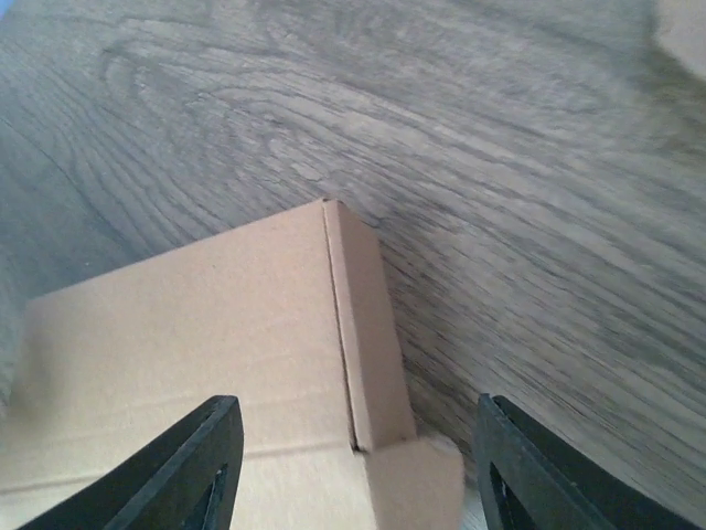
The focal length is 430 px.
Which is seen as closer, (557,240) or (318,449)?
(318,449)

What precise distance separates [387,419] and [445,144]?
131 millimetres

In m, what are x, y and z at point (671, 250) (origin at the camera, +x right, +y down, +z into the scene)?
(0.120, -0.006, 0.159)

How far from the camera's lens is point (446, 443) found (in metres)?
0.168

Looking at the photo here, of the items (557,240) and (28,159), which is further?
(28,159)

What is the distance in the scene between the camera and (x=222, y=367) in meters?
0.159

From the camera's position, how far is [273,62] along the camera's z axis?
0.270m

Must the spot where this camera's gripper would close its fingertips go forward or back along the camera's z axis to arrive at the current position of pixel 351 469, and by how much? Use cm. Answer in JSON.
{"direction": "forward", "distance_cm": 3.6}

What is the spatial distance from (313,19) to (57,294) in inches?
8.44

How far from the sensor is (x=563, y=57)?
19.5 centimetres

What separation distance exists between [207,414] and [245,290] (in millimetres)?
86

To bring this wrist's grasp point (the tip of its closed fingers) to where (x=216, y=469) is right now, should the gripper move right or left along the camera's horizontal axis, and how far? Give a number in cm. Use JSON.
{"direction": "left", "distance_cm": 2.7}

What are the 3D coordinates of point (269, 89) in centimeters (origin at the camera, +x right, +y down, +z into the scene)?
(-5.0, -10.8, 26.5)

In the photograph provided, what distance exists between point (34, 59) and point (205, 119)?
0.253m

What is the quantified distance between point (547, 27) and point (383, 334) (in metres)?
0.165

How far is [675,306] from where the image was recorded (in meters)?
0.154

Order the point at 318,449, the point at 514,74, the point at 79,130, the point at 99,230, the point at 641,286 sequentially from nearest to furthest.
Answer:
the point at 318,449, the point at 641,286, the point at 514,74, the point at 99,230, the point at 79,130

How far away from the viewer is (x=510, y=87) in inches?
7.95

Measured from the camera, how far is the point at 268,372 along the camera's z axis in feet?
0.494

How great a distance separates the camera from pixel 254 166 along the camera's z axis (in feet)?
0.832

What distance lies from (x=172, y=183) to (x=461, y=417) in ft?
0.731

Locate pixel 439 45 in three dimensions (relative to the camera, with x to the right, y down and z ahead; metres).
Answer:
(0.046, -0.115, 0.224)

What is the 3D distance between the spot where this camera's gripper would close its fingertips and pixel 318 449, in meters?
0.049

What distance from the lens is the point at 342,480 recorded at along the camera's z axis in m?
0.131

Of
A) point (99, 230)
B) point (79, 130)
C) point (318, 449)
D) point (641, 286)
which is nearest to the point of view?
point (318, 449)

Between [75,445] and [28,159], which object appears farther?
[28,159]

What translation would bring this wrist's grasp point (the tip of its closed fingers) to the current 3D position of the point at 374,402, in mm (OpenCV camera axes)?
(6, 11, 48)
